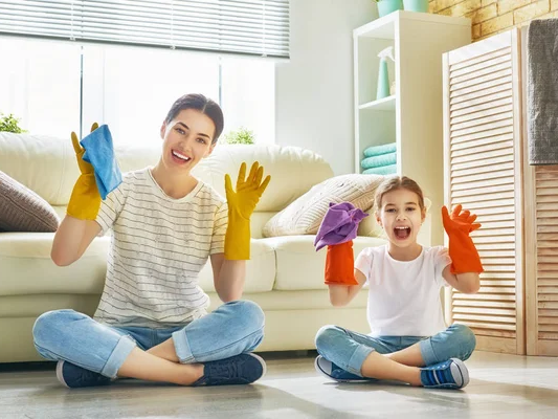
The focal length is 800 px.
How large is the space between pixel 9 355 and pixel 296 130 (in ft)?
7.22

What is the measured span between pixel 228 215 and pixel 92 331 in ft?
1.49

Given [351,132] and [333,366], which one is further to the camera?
[351,132]

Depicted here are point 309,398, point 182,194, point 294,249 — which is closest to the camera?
point 309,398

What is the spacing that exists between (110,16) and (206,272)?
181cm

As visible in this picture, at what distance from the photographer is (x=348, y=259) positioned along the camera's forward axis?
216 centimetres

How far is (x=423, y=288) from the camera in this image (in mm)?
2171

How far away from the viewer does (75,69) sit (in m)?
3.92

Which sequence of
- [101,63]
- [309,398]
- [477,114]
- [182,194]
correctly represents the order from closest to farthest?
[309,398] → [182,194] → [477,114] → [101,63]

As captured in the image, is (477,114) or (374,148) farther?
(374,148)

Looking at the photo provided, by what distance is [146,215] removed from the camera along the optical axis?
6.99ft

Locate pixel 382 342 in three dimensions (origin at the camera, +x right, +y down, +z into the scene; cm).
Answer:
(28, 36, 219)

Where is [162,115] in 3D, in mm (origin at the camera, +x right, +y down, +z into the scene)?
(-594, -479, 4092)

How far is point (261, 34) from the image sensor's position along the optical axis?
4.16 metres

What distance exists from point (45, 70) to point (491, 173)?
2142 mm

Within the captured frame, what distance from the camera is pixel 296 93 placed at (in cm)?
423

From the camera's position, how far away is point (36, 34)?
3720 mm

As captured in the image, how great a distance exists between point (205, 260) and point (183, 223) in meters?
0.12

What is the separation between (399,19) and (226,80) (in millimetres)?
966

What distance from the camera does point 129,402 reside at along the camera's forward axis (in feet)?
5.67

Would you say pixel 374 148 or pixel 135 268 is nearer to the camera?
pixel 135 268

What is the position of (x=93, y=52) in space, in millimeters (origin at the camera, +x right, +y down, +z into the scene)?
(-917, -774, 3954)

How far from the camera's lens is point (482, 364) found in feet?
8.66
